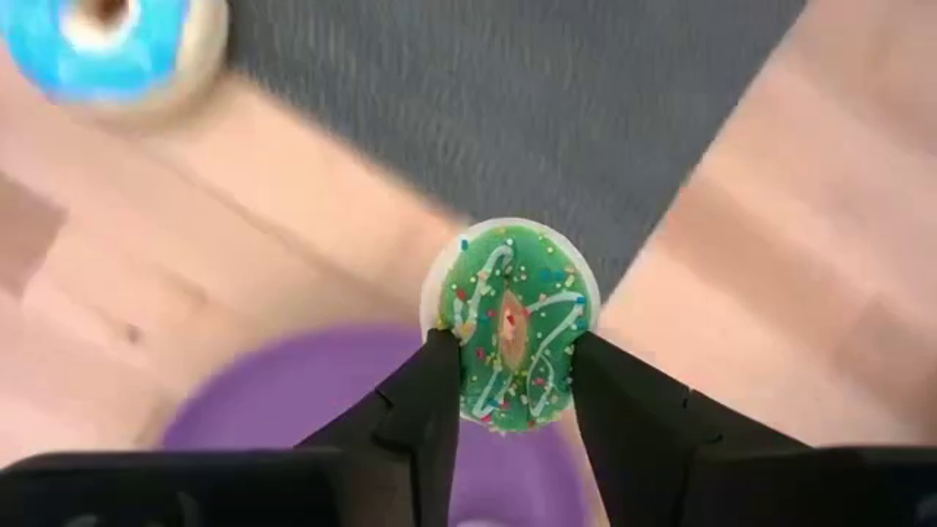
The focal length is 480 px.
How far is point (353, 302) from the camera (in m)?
0.213
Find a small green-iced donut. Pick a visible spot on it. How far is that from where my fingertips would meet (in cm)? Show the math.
Where the fingertips would meet: pixel (521, 348), depth ≈ 10.9 cm
Small green-iced donut: pixel (508, 325), depth ≈ 10.3 cm
Forward = object depth - fingertip depth = 10.3 - 10.9 = -0.6 cm
Right of the fingertips ≈ -0.3 cm
Down from the fingertips ≈ -0.6 cm
Total distance = sqrt(forward^2 + right^2 + down^2) = sqrt((-0.6)^2 + (-0.3)^2 + (-0.6)^2) = 0.9 cm
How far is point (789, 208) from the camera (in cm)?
21.7
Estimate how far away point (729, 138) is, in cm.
21.3
